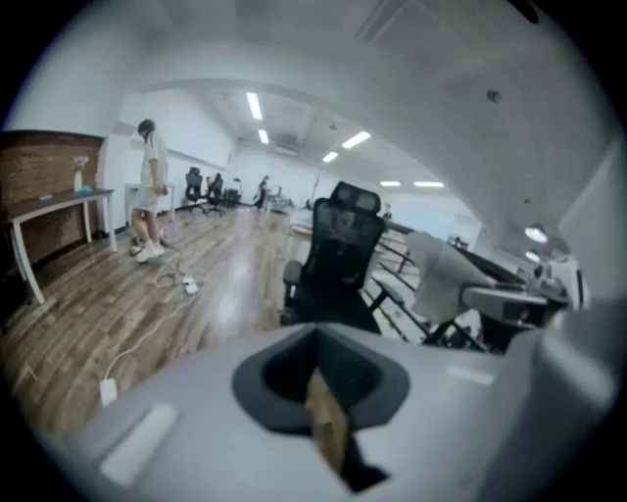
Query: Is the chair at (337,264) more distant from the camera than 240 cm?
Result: No.
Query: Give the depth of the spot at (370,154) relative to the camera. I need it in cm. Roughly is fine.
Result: 467 cm.
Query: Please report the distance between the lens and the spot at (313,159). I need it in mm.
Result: 5635 mm.
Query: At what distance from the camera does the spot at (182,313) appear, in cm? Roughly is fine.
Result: 85 cm.
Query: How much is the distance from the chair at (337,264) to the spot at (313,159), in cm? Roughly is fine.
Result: 614 cm.
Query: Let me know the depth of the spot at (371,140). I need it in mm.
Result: 3771 mm.
